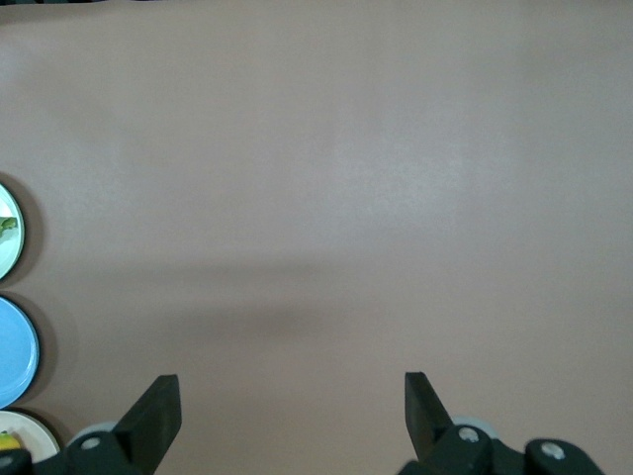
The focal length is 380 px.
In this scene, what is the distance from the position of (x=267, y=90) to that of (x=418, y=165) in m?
0.265

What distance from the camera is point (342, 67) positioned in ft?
1.942

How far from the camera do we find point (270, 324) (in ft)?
2.049

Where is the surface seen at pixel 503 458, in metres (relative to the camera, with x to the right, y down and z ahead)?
(0.049, 0.059, 0.101)

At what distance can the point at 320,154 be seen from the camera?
1.980ft

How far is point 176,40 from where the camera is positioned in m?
0.600

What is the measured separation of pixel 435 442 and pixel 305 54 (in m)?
0.595

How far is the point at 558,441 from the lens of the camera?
9.9 centimetres

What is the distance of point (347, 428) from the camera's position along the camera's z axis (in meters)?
0.629

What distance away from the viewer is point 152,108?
60.8 cm

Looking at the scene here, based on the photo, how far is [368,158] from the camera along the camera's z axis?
0.602 meters

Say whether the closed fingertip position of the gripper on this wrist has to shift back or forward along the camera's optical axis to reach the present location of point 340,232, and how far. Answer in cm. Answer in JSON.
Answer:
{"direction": "forward", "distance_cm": 44.7}

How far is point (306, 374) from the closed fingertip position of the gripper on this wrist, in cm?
49.1

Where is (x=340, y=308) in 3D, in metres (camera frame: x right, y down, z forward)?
(0.035, 0.112, 0.619)

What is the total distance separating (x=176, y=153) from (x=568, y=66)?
2.044 ft

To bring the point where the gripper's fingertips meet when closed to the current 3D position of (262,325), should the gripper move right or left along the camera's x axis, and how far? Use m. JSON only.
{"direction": "left", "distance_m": 0.081}

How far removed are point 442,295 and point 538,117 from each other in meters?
0.313

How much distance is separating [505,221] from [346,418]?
40.9cm

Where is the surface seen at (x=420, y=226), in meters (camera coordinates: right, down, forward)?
(0.161, -0.020, 0.605)

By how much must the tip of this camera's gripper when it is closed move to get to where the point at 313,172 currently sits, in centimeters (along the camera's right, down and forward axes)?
(0.1, -16.5, 44.3)

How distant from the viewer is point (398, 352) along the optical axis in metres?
0.619

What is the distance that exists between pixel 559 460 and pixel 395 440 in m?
0.607
